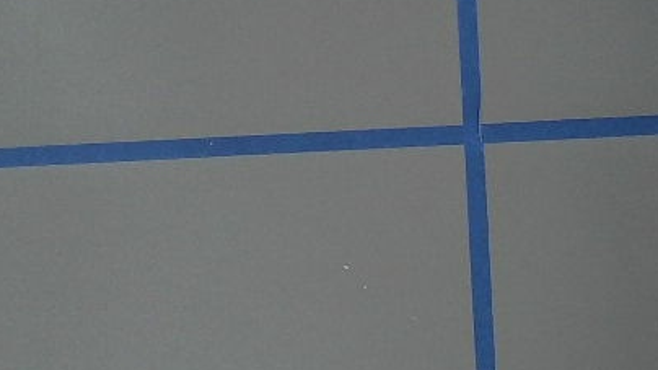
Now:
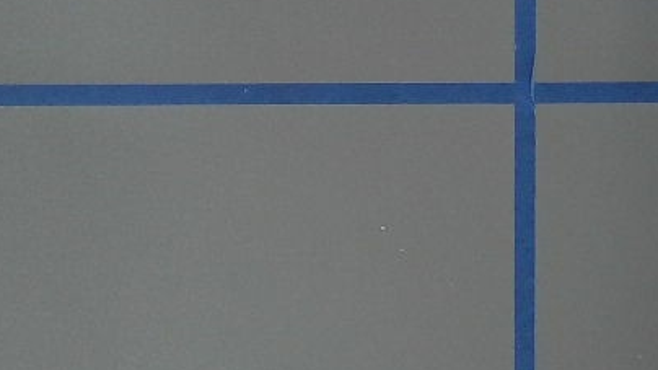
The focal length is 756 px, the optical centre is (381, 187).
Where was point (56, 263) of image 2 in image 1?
[38, 315]
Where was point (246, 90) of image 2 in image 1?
[212, 143]
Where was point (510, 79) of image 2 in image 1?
[459, 121]
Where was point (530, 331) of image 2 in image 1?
[490, 359]
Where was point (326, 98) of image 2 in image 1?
[288, 148]
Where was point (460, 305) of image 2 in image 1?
[423, 337]
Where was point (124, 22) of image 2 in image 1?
[96, 85]
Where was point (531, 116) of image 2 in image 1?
[481, 155]
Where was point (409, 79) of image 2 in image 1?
[364, 126]
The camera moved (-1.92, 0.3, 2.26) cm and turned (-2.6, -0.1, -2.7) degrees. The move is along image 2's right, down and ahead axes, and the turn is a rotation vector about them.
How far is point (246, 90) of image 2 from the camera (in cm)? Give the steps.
Same point in image 1: (212, 143)
Lens distortion: small
Corrected for the turn = (212, 143) rotated by (2.6, 0.1, 2.7) degrees = (216, 101)
Disparity in x = 216 - 246 = -30 px
Pixels from centre = 216 - 381 = -165 px
Depth = (focal length * move right - pixels from centre * move ahead) / disparity = (756 * (-1.92) - (-165) * 2.26) / (-30) = (-1451.52 - (-372.9)) / (-30) = -1078.62 / (-30) = 36.0 cm
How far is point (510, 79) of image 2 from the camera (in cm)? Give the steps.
Same point in image 1: (459, 121)
Lens distortion: small
Corrected for the turn = (459, 121) rotated by (2.6, 0.1, 2.7) degrees = (465, 90)
Disparity in x = 465 - 510 = -45 px
Pixels from centre = 465 - 381 = 84 px
Depth = (focal length * move right - pixels from centre * move ahead) / disparity = (756 * (-1.92) - 84 * 2.26) / (-45) = (-1451.52 - 189.84) / (-45) = -1641.36 / (-45) = 36.5 cm
